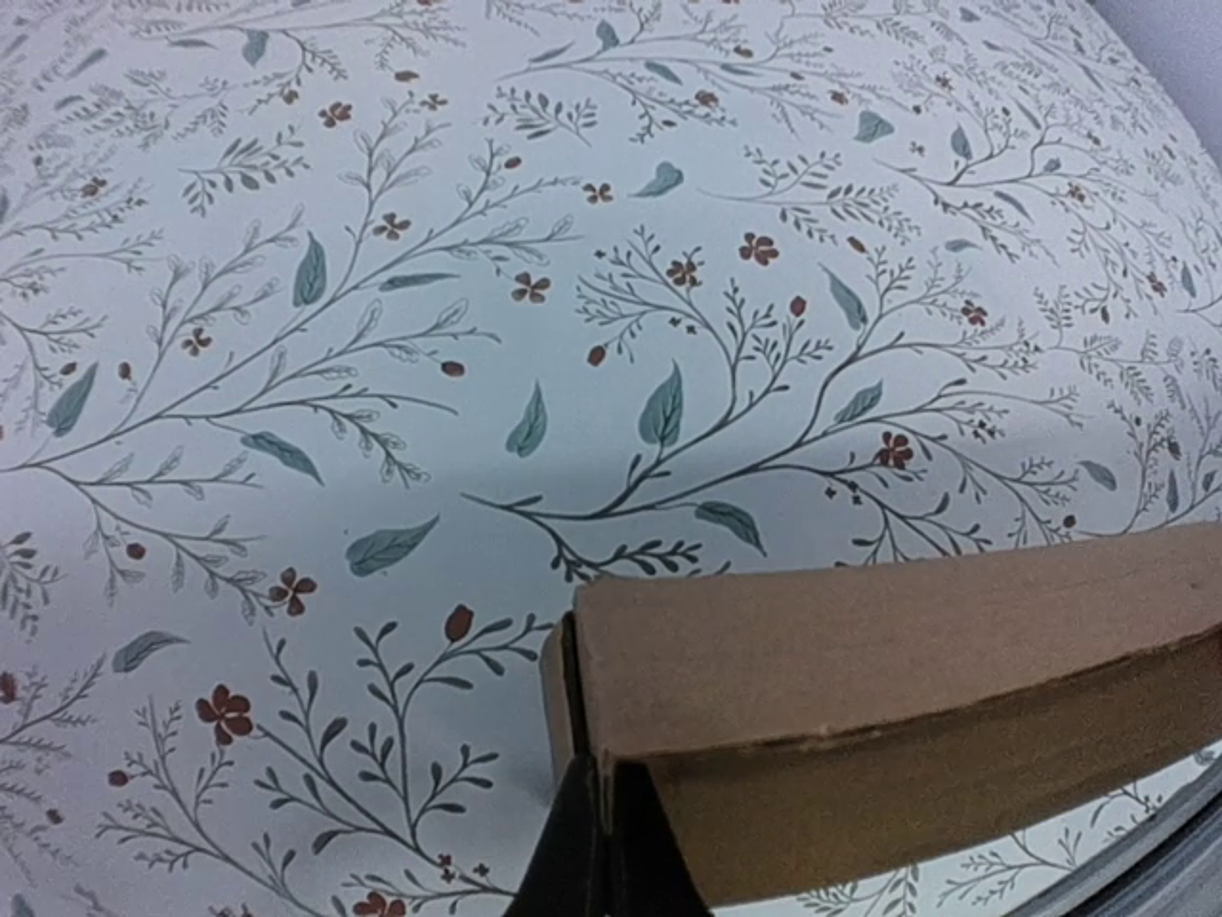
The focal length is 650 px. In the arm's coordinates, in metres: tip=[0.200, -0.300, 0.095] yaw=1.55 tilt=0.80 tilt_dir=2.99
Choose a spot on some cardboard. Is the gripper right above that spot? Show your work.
Cardboard: pixel (842, 725)
Spot straight below the gripper: (564, 738)
Gap right in the picture ≈ 0.024 m
Gap up in the picture ≈ 0.010 m
Picture right, in the arm's axes = (cos(yaw), sin(yaw)) = (cos(1.55), sin(1.55)) = (0.021, 1.000)
Picture up, in the arm's axes = (-sin(yaw), cos(yaw)) = (-1.000, 0.021)
Move = gap right × picture right + gap up × picture up = 0.024 × (0.021, 1.000) + 0.010 × (-1.000, 0.021) = (-0.009, 0.024) m
New position = tip + move = (0.200, -0.300) + (-0.009, 0.024) = (0.191, -0.276) m
Distance to move = √((-0.009)² + 0.024²) = 0.026 m
Lined up (within 0.02 m)? 0.026 ≥ 0.02, so no
